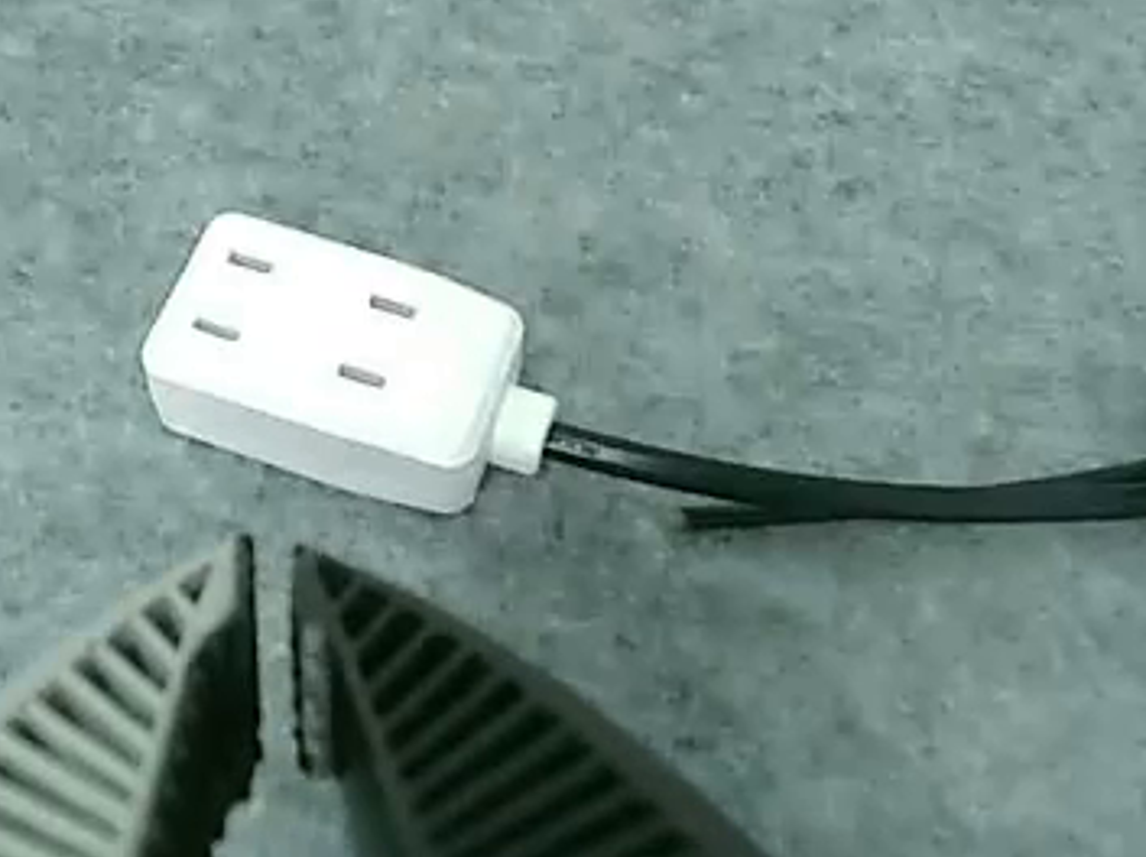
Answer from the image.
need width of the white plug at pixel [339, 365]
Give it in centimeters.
Best guess: 3.3 centimeters.
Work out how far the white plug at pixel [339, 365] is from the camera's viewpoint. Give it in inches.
7.9 inches, roughly.
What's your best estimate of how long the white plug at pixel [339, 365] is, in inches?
Around 2.2 inches, longest side.
